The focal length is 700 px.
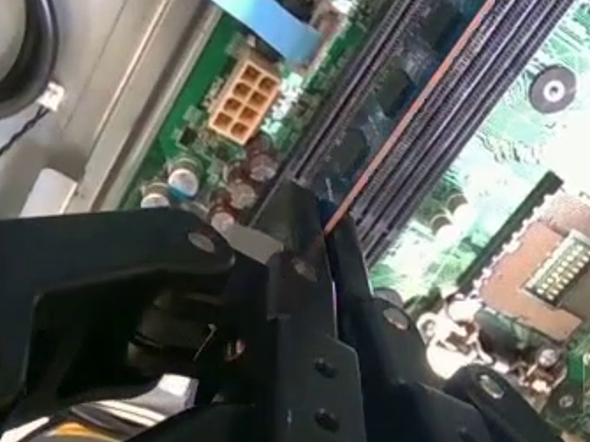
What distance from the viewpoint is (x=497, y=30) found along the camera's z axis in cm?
16.3

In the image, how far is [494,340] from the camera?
0.683 feet

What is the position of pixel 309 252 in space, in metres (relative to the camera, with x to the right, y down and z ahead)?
(0.003, 0.006, 0.134)

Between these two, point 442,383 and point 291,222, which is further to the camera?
point 291,222

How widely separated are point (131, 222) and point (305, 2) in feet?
0.253

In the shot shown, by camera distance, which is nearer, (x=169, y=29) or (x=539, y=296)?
(x=169, y=29)

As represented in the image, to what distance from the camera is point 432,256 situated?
0.196 m

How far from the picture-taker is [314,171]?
0.574 ft

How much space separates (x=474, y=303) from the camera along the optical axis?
203 mm

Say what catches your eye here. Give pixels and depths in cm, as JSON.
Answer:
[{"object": "ram", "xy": [425, 95], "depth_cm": 16.7}]

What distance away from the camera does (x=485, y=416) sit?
106 millimetres

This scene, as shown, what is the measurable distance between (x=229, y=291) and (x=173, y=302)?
1.2 centimetres

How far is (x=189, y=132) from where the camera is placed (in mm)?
173

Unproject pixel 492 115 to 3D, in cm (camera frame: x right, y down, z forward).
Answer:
(5.0, -2.7, 17.8)

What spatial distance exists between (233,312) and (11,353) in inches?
1.77

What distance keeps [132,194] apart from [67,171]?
23mm

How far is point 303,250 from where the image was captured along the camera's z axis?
5.23 inches
